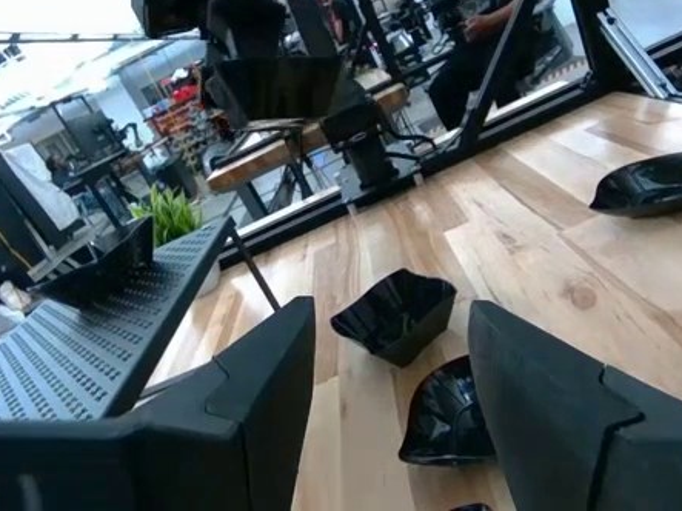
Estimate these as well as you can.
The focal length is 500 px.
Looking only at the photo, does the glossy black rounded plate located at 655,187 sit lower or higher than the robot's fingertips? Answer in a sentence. The glossy black rounded plate located at 655,187 is higher in the photo.
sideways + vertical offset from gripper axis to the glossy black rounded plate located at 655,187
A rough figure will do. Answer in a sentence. Move the gripper 24 cm right and 5 cm down.
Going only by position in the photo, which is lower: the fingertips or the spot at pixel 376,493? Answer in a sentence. In the photo, the spot at pixel 376,493 appears lower than the fingertips.
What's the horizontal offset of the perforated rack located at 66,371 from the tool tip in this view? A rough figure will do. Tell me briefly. From here, 20 cm left.
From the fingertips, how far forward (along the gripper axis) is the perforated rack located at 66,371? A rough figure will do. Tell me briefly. Estimated 18 cm.
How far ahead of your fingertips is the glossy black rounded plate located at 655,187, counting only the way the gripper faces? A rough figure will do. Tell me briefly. Around 31 cm forward.
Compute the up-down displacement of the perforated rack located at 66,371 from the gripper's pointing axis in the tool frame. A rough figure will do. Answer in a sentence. Jog 14 cm down.
